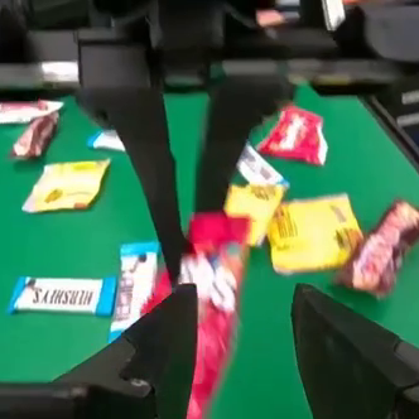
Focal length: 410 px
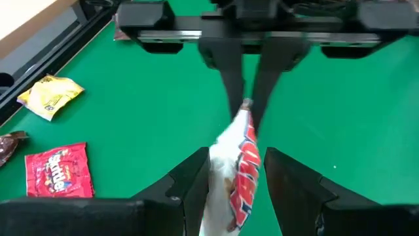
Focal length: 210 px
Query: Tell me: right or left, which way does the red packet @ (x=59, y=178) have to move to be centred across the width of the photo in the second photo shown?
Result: right
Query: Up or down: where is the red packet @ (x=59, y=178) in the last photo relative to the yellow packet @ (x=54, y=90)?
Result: down
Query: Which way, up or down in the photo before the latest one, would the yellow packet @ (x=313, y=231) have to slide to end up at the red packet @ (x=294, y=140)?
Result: up
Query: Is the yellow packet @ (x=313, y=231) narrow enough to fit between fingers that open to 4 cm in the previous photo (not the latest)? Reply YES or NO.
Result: NO.
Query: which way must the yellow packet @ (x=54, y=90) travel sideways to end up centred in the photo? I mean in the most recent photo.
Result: right
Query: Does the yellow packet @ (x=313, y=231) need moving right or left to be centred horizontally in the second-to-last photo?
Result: left
